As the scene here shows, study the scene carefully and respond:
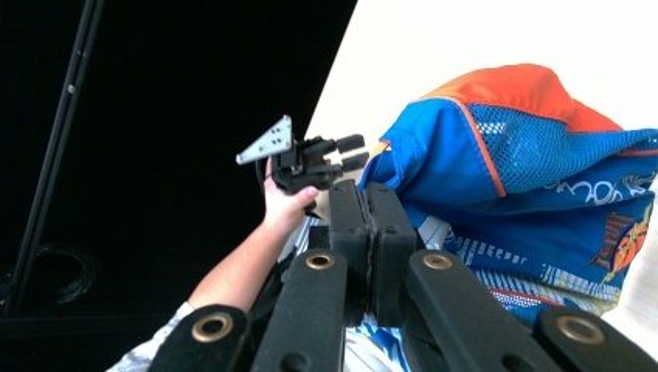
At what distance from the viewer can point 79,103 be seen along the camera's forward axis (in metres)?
0.969

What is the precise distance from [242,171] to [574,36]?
116.4 centimetres

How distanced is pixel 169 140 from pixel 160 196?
21.6 cm

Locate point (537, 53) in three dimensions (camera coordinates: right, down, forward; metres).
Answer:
(0.223, -0.141, 0.357)

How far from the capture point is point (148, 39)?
3.244ft

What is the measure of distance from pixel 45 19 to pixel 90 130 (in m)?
0.304

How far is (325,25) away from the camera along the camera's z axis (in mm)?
1242

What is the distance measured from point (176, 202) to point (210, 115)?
355 mm

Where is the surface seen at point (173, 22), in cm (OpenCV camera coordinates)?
(-46.4, -48.9, 100.1)

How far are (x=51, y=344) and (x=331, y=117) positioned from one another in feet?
4.221

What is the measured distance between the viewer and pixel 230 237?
1447 millimetres

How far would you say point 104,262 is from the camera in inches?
48.23

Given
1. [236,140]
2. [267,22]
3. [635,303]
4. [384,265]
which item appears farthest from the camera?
[236,140]

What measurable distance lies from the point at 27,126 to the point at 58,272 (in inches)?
20.69

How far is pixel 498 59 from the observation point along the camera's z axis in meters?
0.391

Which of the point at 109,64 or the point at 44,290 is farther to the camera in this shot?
the point at 44,290

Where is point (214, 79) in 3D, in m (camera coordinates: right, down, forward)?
(-0.382, -0.357, 1.131)

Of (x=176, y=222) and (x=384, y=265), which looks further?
(x=176, y=222)

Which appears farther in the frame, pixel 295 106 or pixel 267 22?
pixel 295 106

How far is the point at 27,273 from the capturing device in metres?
1.049

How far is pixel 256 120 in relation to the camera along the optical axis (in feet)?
4.166

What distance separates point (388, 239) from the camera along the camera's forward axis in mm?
79

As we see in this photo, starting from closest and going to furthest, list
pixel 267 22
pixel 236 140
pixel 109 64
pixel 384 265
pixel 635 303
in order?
pixel 384 265
pixel 635 303
pixel 109 64
pixel 267 22
pixel 236 140
